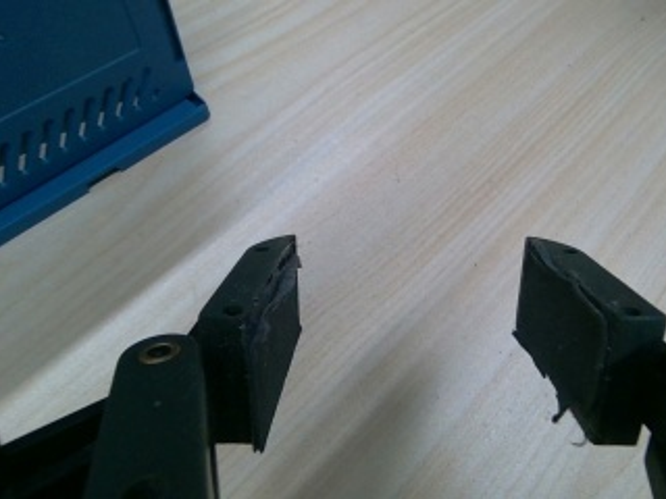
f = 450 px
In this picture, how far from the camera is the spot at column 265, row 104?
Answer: 17.5 cm
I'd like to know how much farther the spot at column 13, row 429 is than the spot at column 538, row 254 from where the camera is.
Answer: 3.5 cm
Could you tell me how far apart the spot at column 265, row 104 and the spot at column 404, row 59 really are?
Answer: 6.4 cm
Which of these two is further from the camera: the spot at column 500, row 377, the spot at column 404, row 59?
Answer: The spot at column 404, row 59
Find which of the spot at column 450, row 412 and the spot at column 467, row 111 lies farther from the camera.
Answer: The spot at column 467, row 111
